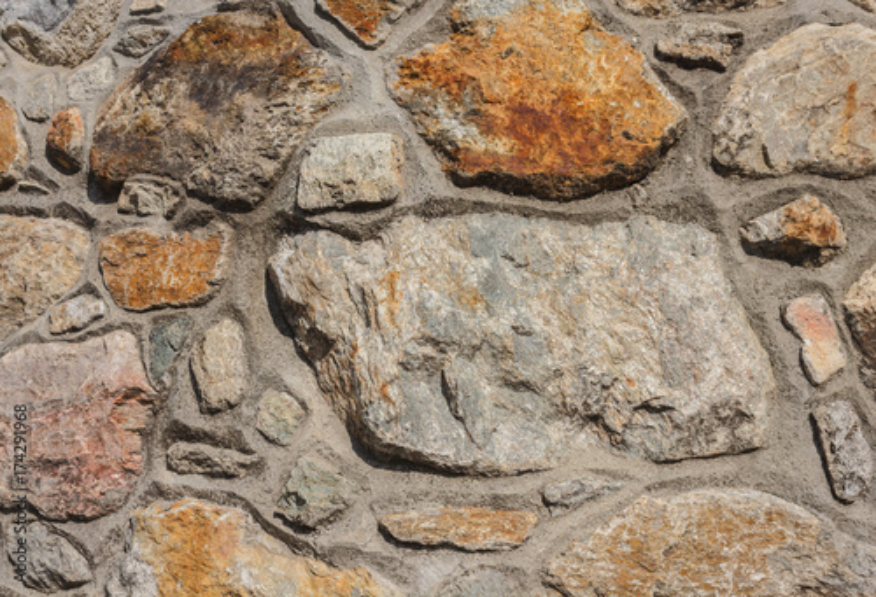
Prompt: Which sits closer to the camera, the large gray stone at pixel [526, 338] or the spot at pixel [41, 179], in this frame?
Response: large gray stone at pixel [526, 338]

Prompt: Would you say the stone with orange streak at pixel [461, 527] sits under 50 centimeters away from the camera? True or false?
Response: false

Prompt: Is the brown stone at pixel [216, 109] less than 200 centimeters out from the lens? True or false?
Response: true

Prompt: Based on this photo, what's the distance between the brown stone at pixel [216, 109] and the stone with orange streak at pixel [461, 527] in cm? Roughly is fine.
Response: 45

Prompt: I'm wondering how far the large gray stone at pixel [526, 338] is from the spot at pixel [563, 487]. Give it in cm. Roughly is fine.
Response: 13

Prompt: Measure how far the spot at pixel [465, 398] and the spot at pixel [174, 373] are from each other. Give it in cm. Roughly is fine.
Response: 29

